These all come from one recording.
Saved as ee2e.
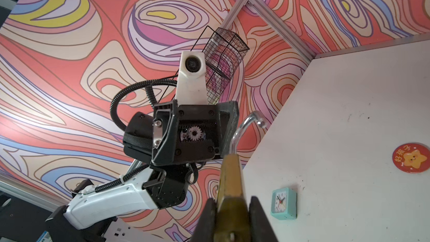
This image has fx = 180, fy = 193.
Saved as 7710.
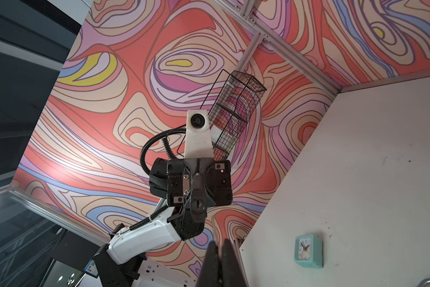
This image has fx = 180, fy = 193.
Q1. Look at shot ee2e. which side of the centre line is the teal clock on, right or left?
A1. Right

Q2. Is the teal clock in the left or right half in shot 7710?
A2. Right

